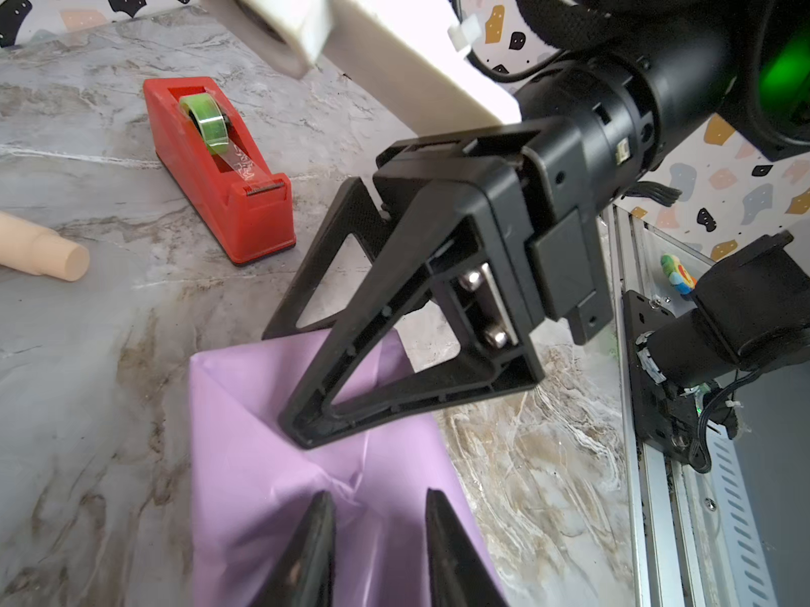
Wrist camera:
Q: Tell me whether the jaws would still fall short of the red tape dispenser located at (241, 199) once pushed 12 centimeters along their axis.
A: yep
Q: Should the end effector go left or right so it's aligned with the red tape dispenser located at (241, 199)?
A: left
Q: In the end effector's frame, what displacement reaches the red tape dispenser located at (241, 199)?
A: left by 9.9 centimeters, up by 5.1 centimeters, forward by 19.8 centimeters
